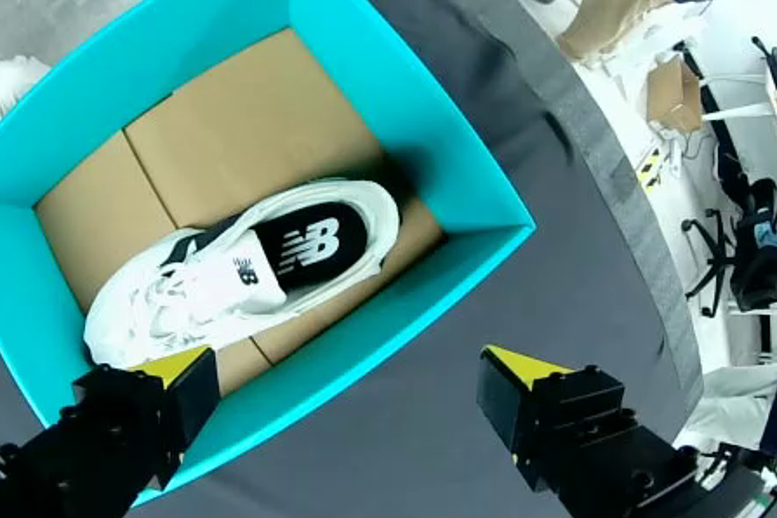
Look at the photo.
the white tongue near x=237, y=277, width
=> Approximately 4.3 cm
What's the depth to the white tongue near x=237, y=277?
=> Approximately 23.1 cm
how far apart the black insole near x=313, y=242 and the white tongue near x=237, y=277
=> Approximately 7.8 cm
Looking at this photo, what's the depth of the black insole near x=313, y=242?
=> Approximately 29.1 cm
